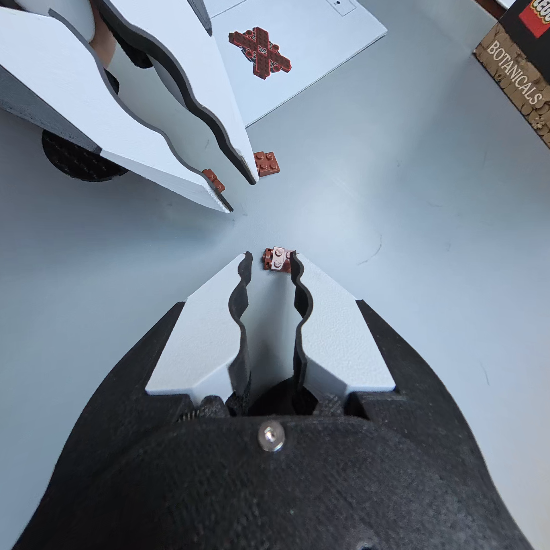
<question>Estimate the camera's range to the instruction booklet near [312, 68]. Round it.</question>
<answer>20 cm</answer>
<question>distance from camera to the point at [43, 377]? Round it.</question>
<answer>14 cm</answer>
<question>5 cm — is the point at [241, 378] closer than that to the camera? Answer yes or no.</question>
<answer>No</answer>
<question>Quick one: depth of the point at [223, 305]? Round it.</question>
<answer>9 cm</answer>
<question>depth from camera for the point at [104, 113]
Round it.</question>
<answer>9 cm</answer>
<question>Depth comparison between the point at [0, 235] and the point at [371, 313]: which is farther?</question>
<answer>The point at [0, 235]</answer>
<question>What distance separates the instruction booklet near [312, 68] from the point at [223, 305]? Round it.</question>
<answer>22 cm</answer>
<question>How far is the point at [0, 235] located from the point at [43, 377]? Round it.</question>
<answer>9 cm</answer>
